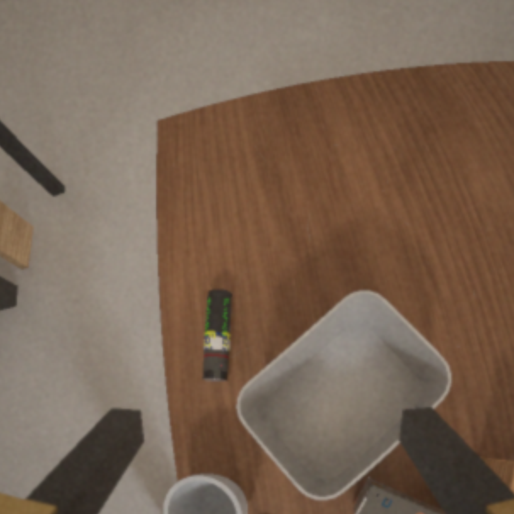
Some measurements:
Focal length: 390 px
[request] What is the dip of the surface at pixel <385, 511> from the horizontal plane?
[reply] 0°.
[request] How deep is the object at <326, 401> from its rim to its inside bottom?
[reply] 69 mm.
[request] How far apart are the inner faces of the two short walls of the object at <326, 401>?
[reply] 98 mm.
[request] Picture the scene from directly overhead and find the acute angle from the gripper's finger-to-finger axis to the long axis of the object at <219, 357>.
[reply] 89°.
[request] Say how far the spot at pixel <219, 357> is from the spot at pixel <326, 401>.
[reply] 79 mm.
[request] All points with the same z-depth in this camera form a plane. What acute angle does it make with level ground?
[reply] 27°.
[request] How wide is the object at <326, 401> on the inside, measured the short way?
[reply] 73 mm.
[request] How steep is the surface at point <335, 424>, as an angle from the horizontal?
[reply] 0°.
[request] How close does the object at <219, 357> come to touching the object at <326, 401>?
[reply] 28 mm.
